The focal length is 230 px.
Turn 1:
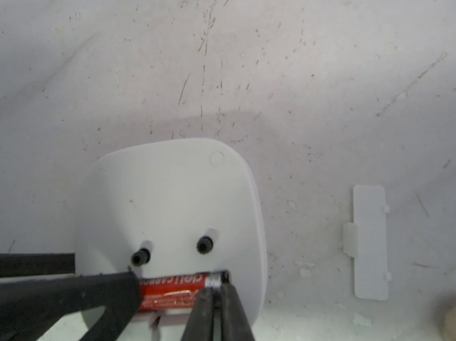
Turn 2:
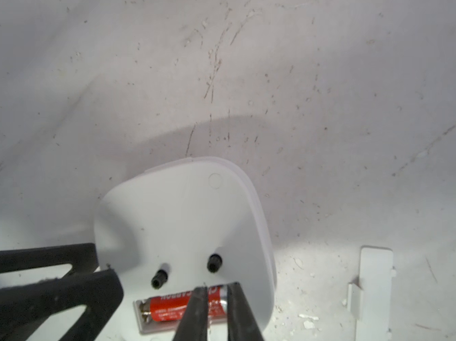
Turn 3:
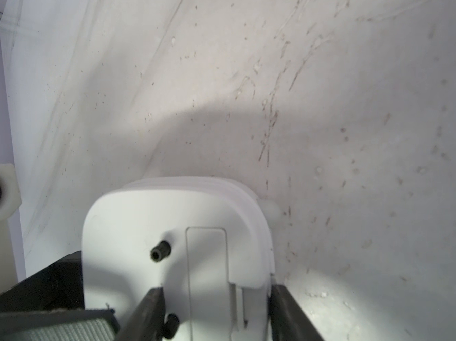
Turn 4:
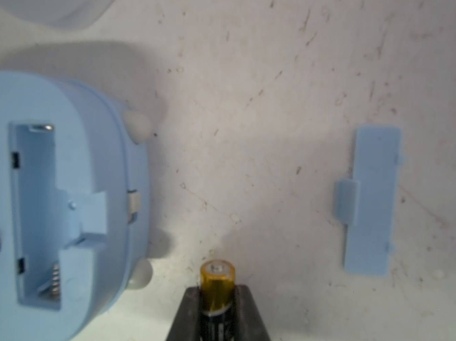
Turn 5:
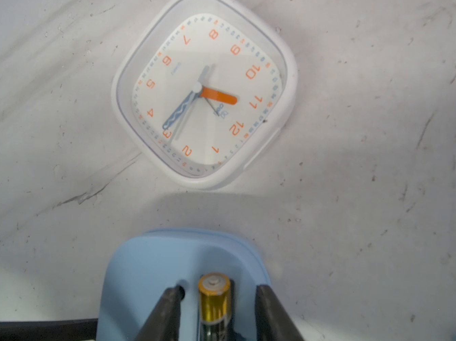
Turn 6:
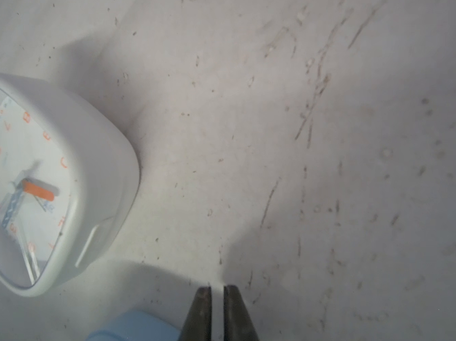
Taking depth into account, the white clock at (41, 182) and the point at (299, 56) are 13cm apart.
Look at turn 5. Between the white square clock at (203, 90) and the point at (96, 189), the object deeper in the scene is the point at (96, 189).
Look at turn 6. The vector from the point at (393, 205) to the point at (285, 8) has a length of 8cm.
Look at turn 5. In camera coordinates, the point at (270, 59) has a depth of 13cm.
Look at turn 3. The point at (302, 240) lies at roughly 11cm from the camera.
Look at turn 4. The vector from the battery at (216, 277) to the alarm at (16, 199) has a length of 7cm.
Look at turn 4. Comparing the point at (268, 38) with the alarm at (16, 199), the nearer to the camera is the alarm at (16, 199).
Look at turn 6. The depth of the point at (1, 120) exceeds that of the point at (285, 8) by 2cm.
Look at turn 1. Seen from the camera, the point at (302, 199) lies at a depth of 14cm.
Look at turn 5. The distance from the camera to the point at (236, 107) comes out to 13cm.
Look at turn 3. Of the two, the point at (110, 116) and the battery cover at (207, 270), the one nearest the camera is the battery cover at (207, 270).
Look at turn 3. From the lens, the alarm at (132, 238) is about 10cm away.
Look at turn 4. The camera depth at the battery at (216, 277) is 9cm.
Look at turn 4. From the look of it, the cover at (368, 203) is 10cm from the camera.
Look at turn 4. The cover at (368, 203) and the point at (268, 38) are 8cm apart.
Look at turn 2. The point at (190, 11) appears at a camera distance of 15cm.
